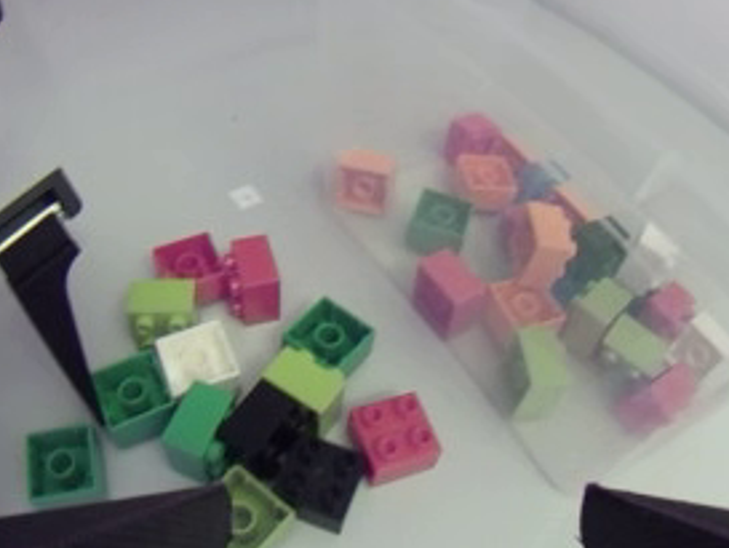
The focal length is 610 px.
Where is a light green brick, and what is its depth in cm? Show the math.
Location: (297, 375)
Opposite edges: (278, 354), (341, 411)
Span in pixels = sqrt((341 - 278)^2 + (411 - 354)^2) = 85 px
Actual span: about 3.7 cm
Distance from the camera = focal length * actual span / span in pixels = 610 * 3.7 / 85 = 26.6 cm
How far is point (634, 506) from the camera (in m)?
0.082
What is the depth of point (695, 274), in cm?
15.6
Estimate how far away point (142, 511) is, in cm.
7.3
